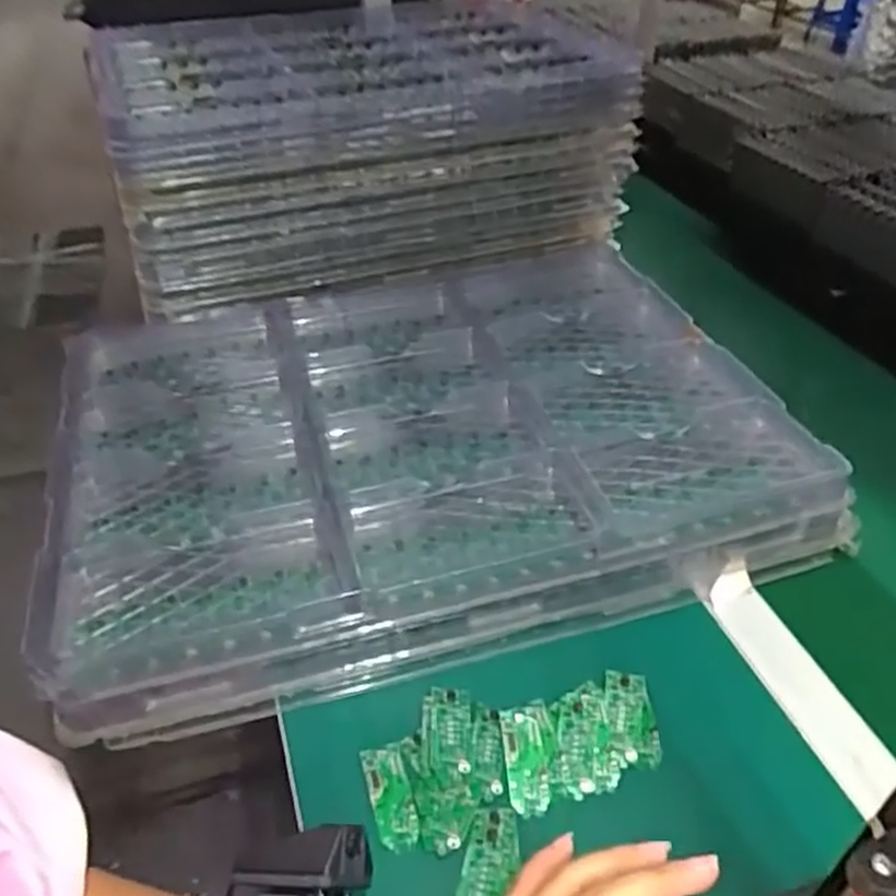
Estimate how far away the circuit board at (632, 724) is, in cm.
47.4
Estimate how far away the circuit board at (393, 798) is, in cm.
43.8
